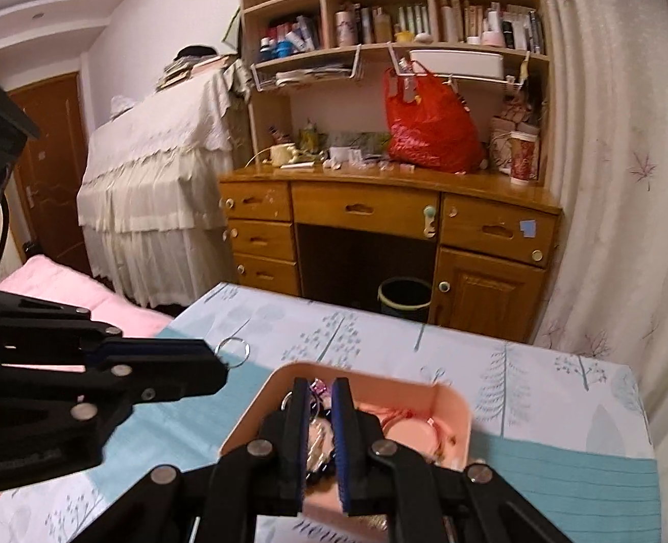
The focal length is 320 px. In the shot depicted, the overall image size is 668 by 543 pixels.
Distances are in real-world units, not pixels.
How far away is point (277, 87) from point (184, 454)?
1.207 metres

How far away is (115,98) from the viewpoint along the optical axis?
4.758ft

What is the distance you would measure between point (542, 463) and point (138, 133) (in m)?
1.957

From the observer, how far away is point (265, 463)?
2.63 inches

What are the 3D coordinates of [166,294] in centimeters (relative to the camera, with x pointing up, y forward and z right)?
(-10.9, 149.9, -89.1)

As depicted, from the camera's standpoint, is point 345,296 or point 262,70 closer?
point 262,70

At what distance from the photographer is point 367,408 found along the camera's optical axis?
27.5cm

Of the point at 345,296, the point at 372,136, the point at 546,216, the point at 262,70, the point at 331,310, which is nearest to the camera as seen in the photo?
the point at 331,310

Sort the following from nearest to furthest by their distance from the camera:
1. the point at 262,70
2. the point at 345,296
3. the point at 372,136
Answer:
the point at 262,70 < the point at 372,136 < the point at 345,296

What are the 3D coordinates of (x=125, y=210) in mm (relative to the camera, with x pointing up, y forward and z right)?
(351, 1363, -1086)

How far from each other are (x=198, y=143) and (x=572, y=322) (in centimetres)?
141.6

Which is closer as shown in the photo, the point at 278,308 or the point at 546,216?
the point at 278,308

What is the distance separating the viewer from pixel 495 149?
1009mm

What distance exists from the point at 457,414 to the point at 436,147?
2.860ft

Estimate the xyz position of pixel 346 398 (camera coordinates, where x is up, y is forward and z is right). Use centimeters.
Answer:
(-4.3, 10.1, 0.4)

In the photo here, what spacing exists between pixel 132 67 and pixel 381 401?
2.790 m

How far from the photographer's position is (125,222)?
1390mm

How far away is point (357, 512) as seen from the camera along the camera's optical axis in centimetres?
6.1

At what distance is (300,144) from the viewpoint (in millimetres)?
1423

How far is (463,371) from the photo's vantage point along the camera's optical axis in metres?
0.310

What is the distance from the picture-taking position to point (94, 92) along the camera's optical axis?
6.612 feet

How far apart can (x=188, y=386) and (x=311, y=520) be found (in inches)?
6.47

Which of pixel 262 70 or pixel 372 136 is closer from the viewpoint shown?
pixel 262 70
